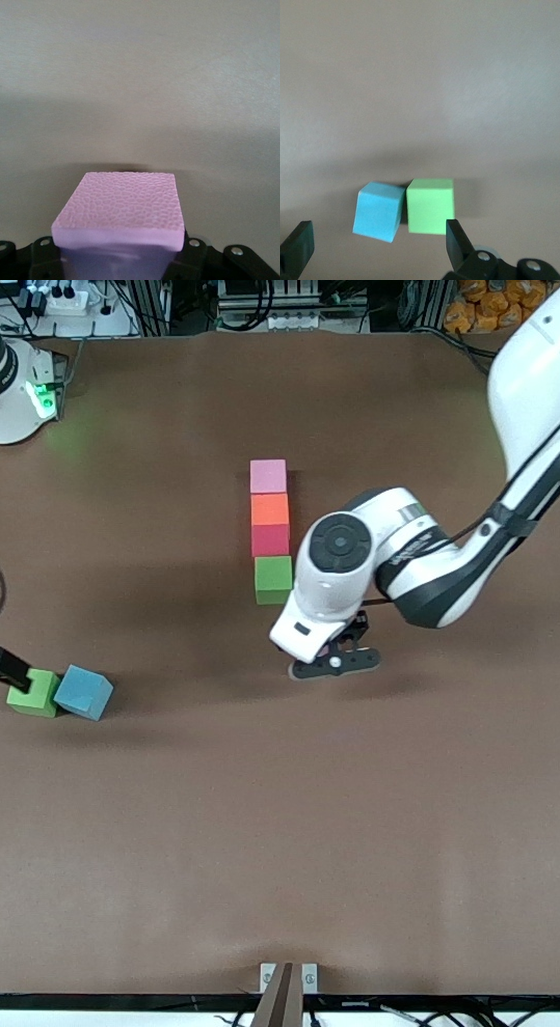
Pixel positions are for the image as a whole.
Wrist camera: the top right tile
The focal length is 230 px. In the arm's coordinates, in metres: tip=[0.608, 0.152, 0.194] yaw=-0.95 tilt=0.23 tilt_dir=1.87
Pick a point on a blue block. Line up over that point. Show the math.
Blue block: pixel (378, 210)
Spot straight below the gripper: (414, 173)
Error right in the image ≈ -0.042 m
Error up in the image ≈ -0.042 m
Image right, in the arm's axes = (cos(yaw), sin(yaw)) = (cos(-0.95), sin(-0.95)) = (0.582, -0.813)
Image up, in the arm's axes = (-sin(yaw), cos(yaw)) = (0.813, 0.582)
Move = error right × image right + error up × image up = -0.042 × (0.582, -0.813) + (-0.042) × (0.813, 0.582) = (-0.059, 0.010) m
Goal = tip + move = (0.608, 0.152) + (-0.059, 0.010) = (0.549, 0.162) m
Length of the move = √((-0.059)² + 0.010²) = 0.060 m
Lined up already (within 0.02 m)? 0.060 ≥ 0.02, so no
